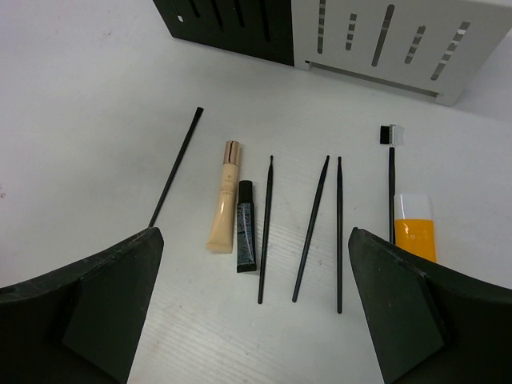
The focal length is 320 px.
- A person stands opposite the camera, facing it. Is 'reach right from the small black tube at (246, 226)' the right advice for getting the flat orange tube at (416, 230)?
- No
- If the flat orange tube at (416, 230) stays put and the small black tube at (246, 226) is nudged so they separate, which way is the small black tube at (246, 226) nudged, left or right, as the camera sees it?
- Left
